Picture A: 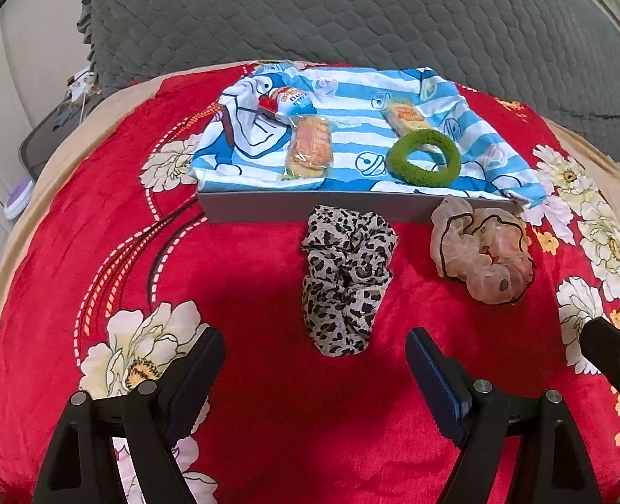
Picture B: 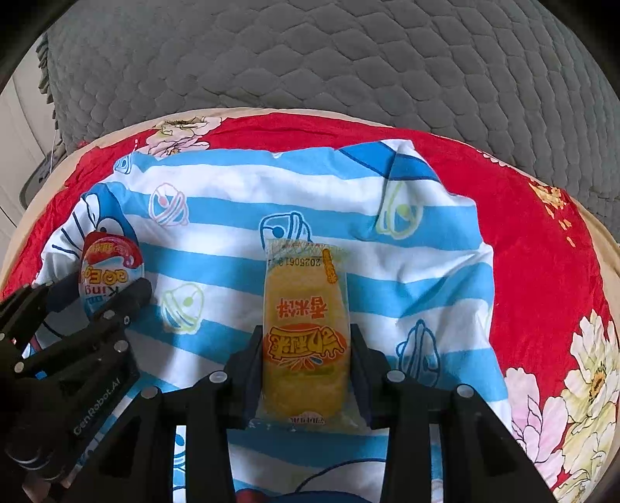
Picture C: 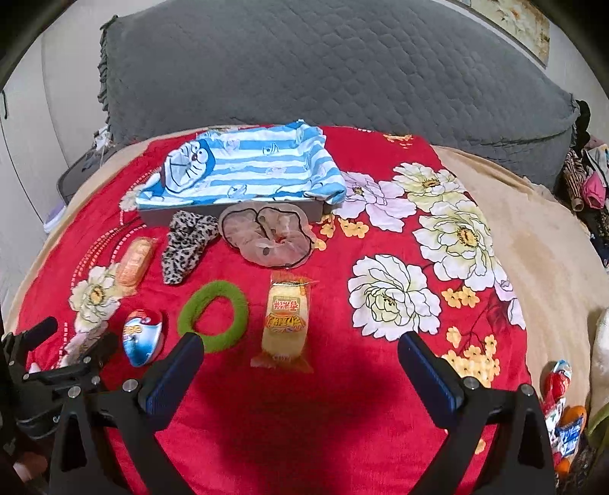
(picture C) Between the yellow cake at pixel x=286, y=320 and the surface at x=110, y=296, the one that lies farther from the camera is the surface at x=110, y=296.
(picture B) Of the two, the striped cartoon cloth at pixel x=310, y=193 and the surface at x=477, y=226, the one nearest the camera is the surface at x=477, y=226.
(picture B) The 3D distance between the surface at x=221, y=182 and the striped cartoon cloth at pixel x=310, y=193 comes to 5.4 centimetres.
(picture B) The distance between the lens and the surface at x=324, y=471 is 8.7 centimetres.
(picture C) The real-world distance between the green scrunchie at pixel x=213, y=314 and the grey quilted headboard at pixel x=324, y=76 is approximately 68.1 centimetres.
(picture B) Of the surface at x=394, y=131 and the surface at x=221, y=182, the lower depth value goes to the surface at x=221, y=182.
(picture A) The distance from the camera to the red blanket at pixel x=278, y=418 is 14.4 centimetres.
